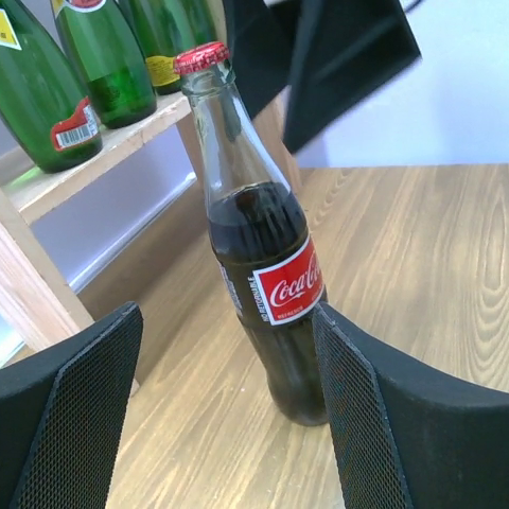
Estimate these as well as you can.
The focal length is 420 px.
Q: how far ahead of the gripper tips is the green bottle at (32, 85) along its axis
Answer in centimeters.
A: 21.5 centimeters
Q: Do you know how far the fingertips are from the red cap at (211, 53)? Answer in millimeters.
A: 122 millimeters
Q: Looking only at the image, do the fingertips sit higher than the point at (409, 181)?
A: No
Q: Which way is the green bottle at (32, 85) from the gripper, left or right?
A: Left
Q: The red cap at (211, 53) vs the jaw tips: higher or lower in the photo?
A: Higher
